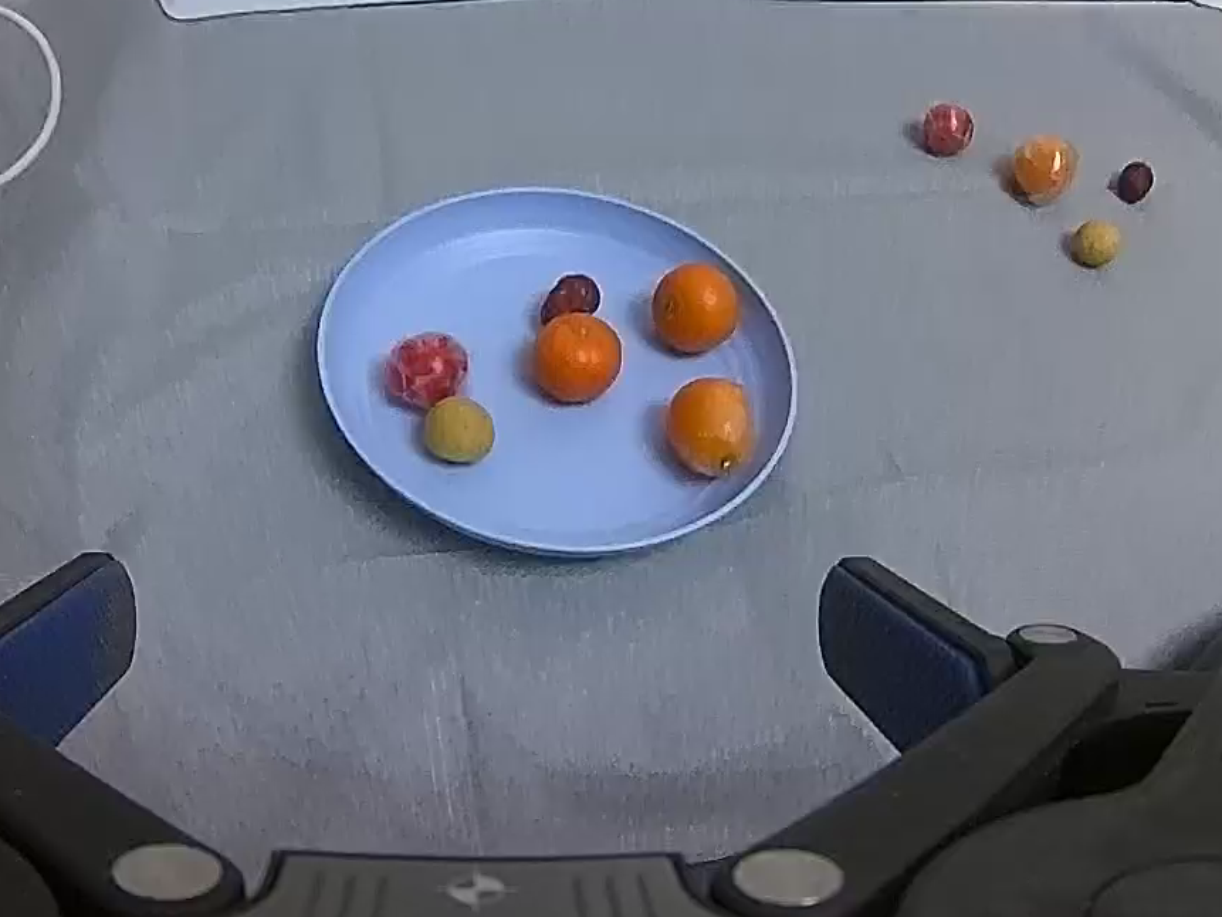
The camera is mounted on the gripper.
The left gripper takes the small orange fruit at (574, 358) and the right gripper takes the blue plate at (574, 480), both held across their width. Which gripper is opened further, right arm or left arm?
right arm
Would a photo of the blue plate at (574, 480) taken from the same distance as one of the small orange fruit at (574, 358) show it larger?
yes
